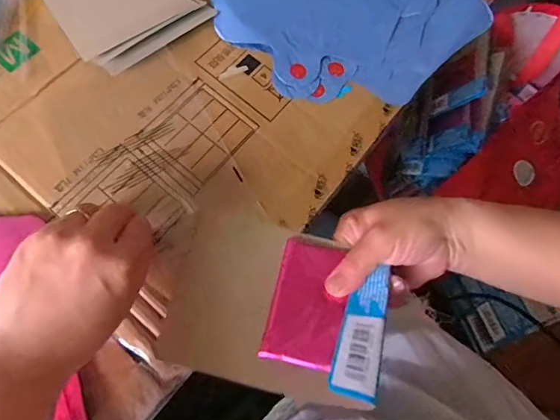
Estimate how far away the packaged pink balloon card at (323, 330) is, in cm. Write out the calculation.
Edges: (383, 265), (350, 399)
Real span ≈ 9.6 cm
Span in the image = √((383 - 350)² + (399 - 265)²) = 138 px
Focal length ≈ 420 px
Distance from the camera = focal length · real span / span in the image = 420 · 9.6 / 138 = 29.2 cm
